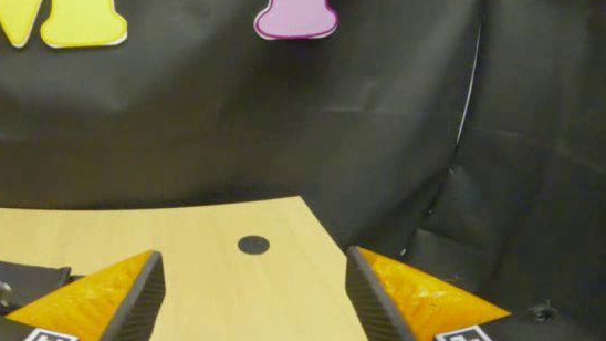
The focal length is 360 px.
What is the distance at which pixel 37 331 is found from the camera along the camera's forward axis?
0.211ft

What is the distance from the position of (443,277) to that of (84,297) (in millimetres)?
1054

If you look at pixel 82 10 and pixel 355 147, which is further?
pixel 355 147

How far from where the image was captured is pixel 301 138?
726 millimetres

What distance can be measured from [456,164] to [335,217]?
1.169 feet

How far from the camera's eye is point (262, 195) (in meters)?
0.757

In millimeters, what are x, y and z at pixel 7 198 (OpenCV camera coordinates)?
(-574, 97, 522)

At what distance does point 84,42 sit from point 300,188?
0.552 meters

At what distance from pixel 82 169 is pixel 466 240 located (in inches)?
37.30

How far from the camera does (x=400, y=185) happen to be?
859 mm

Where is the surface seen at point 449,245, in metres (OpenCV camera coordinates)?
(0.421, 0.255, 0.940)

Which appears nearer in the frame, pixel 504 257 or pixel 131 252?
pixel 131 252

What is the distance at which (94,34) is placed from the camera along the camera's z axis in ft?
1.489

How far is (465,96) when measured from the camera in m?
0.810

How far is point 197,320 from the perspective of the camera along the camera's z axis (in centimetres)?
42.9

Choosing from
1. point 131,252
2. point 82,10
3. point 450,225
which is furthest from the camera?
point 450,225

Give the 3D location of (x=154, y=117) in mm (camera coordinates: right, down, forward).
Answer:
(-258, -99, 570)

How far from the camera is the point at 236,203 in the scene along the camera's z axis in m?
0.736

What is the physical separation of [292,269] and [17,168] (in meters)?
0.541

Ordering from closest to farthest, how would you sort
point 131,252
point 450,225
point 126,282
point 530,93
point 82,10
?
1. point 126,282
2. point 82,10
3. point 131,252
4. point 530,93
5. point 450,225

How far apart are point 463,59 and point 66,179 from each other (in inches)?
36.28

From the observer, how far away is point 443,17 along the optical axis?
704 mm

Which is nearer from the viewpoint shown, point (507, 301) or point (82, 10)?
point (82, 10)
